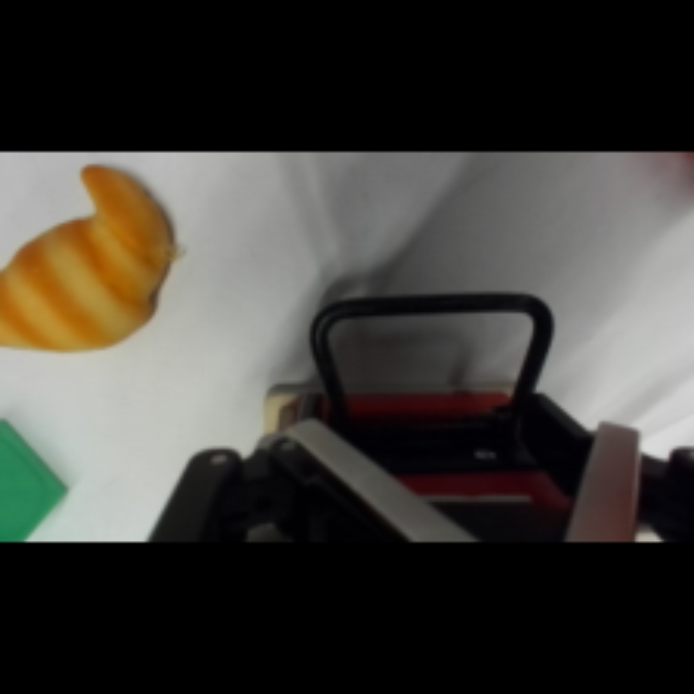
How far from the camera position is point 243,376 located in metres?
0.210

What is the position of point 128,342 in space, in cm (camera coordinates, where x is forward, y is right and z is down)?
(19.8, -11.6, -0.5)

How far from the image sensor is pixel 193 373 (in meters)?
0.207

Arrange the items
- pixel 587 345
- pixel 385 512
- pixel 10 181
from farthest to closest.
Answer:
1. pixel 587 345
2. pixel 10 181
3. pixel 385 512

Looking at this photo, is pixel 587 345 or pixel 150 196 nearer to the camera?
pixel 150 196

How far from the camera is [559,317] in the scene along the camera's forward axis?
21.1 centimetres

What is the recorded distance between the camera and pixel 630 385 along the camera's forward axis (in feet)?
0.755

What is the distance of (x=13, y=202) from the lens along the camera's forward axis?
0.563 feet

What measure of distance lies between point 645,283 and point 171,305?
0.257m

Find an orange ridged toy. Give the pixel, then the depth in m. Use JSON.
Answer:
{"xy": [85, 264], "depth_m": 0.162}

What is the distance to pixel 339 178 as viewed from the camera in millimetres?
177

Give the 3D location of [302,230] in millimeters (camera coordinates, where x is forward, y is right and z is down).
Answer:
(185, -23, -60)

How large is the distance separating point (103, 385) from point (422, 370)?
0.583ft

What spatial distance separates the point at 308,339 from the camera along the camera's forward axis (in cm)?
20.4

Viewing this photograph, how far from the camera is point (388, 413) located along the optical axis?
0.177 m

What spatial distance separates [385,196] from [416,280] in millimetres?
45

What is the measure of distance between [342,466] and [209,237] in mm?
140

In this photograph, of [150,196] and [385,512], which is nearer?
[385,512]
